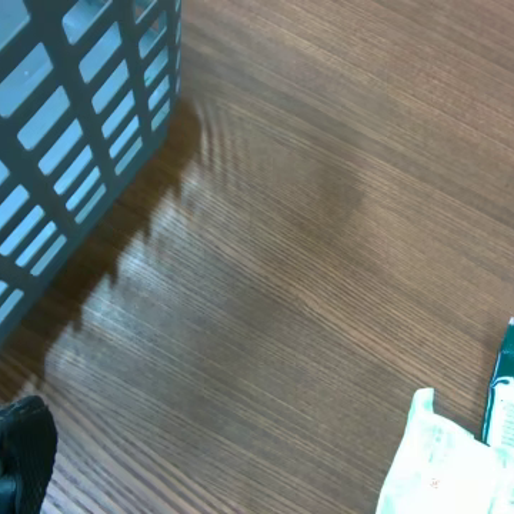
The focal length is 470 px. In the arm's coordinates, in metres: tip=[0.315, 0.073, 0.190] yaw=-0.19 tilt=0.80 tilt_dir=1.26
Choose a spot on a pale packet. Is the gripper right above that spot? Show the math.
Pale packet: at (453, 460)
Where the gripper would land: (255, 420)
Offset right in the image ≈ 0.127 m
Offset up in the image ≈ -0.023 m
Image right, in the arm's axes = (cos(yaw), sin(yaw)) = (cos(-0.19), sin(-0.19)) = (0.982, -0.189)
Image up, in the arm's axes = (-sin(yaw), cos(yaw)) = (0.189, 0.982)
Move = offset right * image right + offset up * image up = 0.127 * (0.982, -0.189) + (-0.023) * (0.189, 0.982) = (0.120, -0.047) m
Target = tip + move = (0.315, 0.073) + (0.120, -0.047) = (0.435, 0.026) m
Distance to move = sqrt(0.120^2 + (-0.047)^2) = 0.129 m
Lined up (within 0.02 m)? 0.129 >= 0.02, so no
